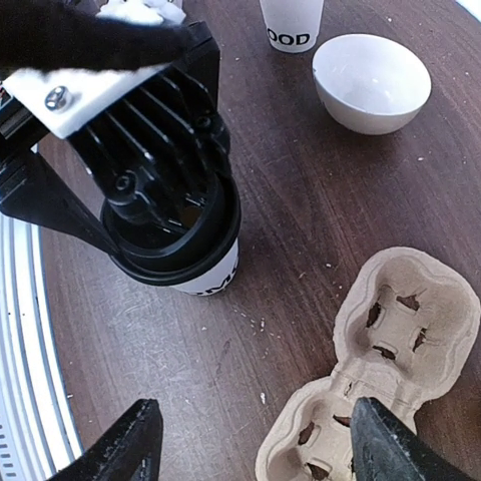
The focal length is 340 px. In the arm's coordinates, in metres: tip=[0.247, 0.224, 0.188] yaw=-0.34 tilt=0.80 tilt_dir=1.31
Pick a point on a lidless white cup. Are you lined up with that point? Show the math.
Lidless white cup: at (293, 20)
Spot straight below the gripper: (276, 388)
Gap right in the picture ≈ 0.040 m
Gap up in the picture ≈ 0.369 m
Picture right, in the arm's axes = (cos(yaw), sin(yaw)) = (cos(-0.34), sin(-0.34)) = (0.943, -0.333)
Picture up, in the arm's axes = (-sin(yaw), cos(yaw)) = (0.333, 0.943)
Move = gap right × picture right + gap up × picture up = 0.040 × (0.943, -0.333) + 0.369 × (0.333, 0.943) = (0.161, 0.335) m
New position = tip + move = (0.247, 0.224) + (0.161, 0.335) = (0.408, 0.559) m
Length of the move = √(0.161² + 0.335²) = 0.372 m
Lined up (within 0.02 m)? 0.372 ≥ 0.02, so no
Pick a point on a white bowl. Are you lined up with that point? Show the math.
White bowl: at (373, 84)
Spot straight below the gripper: (276, 388)
Gap right in the picture ≈ 0.120 m
Gap up in the picture ≈ 0.291 m
Picture right, in the arm's axes = (cos(yaw), sin(yaw)) = (cos(-0.34), sin(-0.34)) = (0.943, -0.333)
Picture up, in the arm's axes = (-sin(yaw), cos(yaw)) = (0.333, 0.943)
Move = gap right × picture right + gap up × picture up = 0.120 × (0.943, -0.333) + 0.291 × (0.333, 0.943) = (0.210, 0.234) m
New position = tip + move = (0.247, 0.224) + (0.210, 0.234) = (0.457, 0.458) m
Length of the move = √(0.210² + 0.234²) = 0.314 m
Lined up (within 0.02 m)? 0.314 ≥ 0.02, so no
